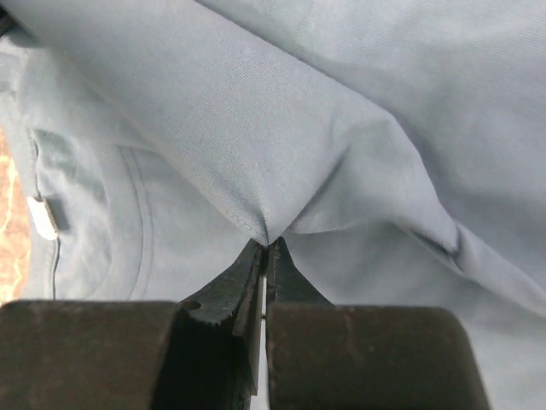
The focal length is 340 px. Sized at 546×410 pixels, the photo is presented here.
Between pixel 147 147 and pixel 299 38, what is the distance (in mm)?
97

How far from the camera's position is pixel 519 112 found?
0.121 m

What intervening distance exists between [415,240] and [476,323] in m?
0.044

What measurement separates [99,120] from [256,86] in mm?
104

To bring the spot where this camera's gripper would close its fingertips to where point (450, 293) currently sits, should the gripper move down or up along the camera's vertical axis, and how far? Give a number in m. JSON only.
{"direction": "down", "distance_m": 0.020}

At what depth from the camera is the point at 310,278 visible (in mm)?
165

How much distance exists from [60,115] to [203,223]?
0.110 meters

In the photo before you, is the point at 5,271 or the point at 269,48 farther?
the point at 5,271

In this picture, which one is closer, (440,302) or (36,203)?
(440,302)

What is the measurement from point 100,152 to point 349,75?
146 millimetres

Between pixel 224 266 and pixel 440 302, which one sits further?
pixel 224 266

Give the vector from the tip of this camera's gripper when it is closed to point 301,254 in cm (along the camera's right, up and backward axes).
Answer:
(1.6, -0.6, -1.5)

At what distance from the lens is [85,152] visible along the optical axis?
0.198m

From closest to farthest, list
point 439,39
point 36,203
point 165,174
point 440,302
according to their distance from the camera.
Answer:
point 439,39
point 440,302
point 165,174
point 36,203

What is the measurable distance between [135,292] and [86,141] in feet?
0.316

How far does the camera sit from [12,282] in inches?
10.16

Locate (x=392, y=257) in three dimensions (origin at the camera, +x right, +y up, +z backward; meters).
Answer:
(0.050, -0.024, -0.149)

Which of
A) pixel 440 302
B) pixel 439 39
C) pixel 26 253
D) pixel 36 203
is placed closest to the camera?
pixel 439 39

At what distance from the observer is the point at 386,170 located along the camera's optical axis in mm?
131

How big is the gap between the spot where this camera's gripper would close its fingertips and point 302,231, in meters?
0.018

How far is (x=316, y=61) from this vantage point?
142mm

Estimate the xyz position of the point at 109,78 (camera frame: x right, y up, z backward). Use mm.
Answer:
(-79, 58, -154)

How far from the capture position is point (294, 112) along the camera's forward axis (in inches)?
5.38

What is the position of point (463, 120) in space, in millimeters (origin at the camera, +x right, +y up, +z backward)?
(70, 32, -127)

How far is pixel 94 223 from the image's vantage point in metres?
0.207

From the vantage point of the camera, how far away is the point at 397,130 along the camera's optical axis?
12.9 centimetres

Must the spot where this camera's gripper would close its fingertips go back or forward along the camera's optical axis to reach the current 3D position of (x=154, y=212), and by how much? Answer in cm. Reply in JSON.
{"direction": "forward", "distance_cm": 4.1}
